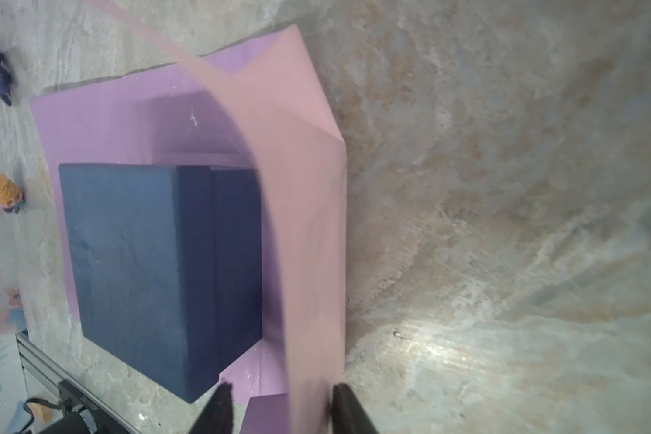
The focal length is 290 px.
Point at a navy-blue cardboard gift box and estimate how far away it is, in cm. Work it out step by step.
Location: (158, 266)
Opposite edges: (160, 165), (160, 385)
Apparent size = 385 - 165 = 220 px
Actual size ≈ 13.0 cm
Distance = focal length · actual size / apparent size = 290 · 13.0 / 220 = 17.1 cm
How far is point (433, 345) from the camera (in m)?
0.17
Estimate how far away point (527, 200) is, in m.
0.14
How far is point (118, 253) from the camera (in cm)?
19.5
